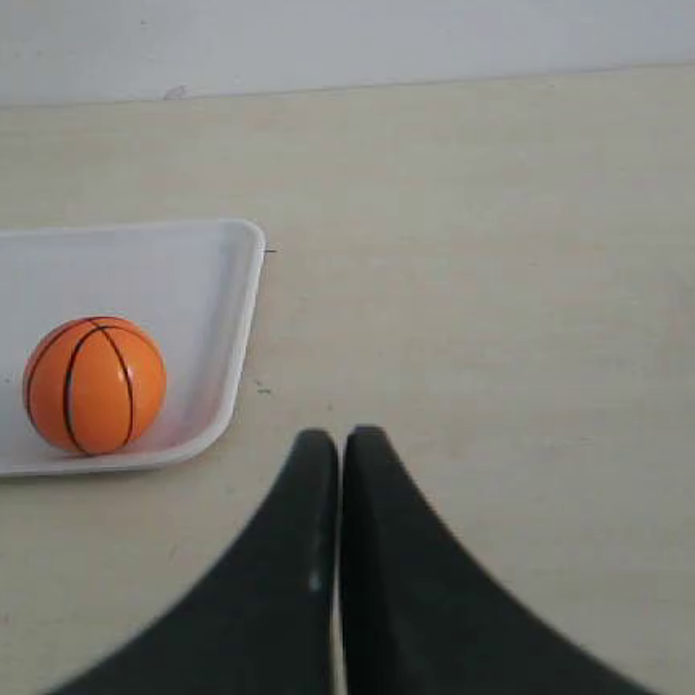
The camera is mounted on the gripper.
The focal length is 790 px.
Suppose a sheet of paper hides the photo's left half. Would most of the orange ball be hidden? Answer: Yes.
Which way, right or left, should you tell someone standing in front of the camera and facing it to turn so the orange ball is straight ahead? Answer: Right.
